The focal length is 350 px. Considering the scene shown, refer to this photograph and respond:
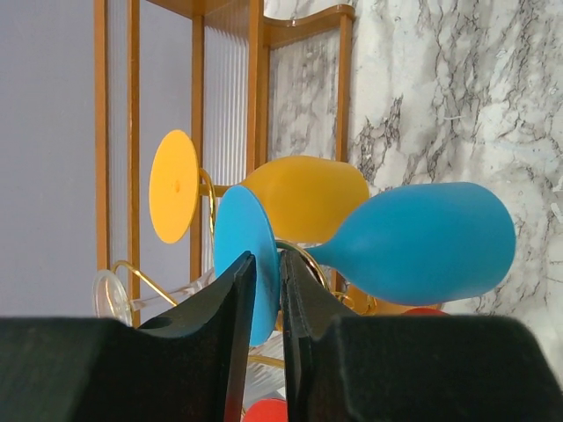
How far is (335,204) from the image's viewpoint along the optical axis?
288 mm

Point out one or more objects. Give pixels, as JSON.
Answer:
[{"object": "blue wine glass", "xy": [422, 245]}, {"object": "yellow glass", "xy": [303, 198]}]

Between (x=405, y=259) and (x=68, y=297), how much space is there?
0.645 m

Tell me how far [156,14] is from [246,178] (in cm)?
36.0

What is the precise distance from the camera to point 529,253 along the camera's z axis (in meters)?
0.370

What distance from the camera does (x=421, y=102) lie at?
44.1 cm

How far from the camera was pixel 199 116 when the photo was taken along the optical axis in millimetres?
506

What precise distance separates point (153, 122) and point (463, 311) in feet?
1.655

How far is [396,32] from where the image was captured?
460 millimetres

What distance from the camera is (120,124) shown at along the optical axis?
1.301 ft

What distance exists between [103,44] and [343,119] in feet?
1.059

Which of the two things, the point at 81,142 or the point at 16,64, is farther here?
the point at 81,142

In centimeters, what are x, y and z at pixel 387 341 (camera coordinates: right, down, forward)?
(1.0, 1.2, 3.2)

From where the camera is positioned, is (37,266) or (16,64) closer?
(16,64)

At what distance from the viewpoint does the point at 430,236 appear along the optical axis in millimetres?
176

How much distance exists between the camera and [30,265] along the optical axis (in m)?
0.555

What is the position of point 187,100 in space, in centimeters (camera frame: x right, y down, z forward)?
(-15.1, -17.9, 53.5)
